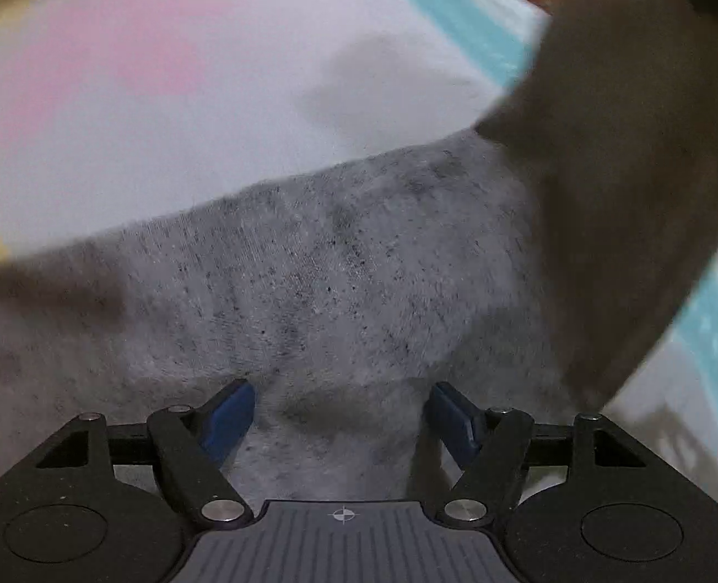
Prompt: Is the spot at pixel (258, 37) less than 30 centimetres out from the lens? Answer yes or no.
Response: Yes.

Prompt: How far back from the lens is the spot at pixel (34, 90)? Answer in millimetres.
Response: The spot at pixel (34, 90) sits about 161 millimetres away.

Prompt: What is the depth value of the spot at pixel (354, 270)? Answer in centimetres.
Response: 16.3 centimetres from the camera.

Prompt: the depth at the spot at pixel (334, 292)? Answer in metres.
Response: Depth: 0.158 metres.

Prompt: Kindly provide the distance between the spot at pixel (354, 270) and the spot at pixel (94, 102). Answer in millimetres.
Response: That's roughly 162 millimetres.

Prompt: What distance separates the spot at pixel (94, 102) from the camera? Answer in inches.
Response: I'd say 6.6 inches.

